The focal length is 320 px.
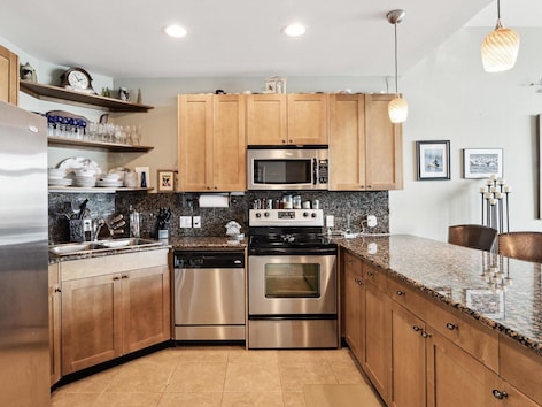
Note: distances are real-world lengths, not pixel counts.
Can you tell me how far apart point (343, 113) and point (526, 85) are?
2082 mm

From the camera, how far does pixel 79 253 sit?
7.36 feet

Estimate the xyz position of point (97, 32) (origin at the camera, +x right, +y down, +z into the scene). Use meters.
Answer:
(-1.31, -1.28, 2.31)

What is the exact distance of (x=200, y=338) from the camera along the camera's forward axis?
2796 mm

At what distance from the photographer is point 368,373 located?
2237 millimetres

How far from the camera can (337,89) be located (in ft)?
11.3

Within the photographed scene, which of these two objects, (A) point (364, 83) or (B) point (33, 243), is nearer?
(B) point (33, 243)

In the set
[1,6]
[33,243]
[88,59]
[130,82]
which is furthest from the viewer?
[130,82]

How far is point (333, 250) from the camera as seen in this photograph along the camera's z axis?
2844 millimetres

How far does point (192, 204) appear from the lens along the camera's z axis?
335cm

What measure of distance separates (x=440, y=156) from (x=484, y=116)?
64 centimetres

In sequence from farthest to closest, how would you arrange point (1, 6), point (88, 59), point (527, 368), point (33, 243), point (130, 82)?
point (130, 82) → point (88, 59) → point (1, 6) → point (33, 243) → point (527, 368)

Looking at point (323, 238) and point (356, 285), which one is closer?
point (356, 285)

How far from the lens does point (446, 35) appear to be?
99.6 inches

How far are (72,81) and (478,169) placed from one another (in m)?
4.15

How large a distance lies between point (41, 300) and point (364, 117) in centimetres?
296

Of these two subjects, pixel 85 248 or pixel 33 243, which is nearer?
pixel 33 243

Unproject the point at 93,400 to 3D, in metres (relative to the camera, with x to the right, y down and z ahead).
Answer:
(-1.18, 1.30, 2.07)

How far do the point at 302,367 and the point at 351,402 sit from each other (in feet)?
1.66

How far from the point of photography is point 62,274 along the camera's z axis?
2.17m

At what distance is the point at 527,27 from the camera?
3.58 meters

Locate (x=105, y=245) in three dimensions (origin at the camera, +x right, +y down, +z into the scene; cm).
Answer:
(-152, 38, 283)

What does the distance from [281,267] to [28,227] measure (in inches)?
74.9
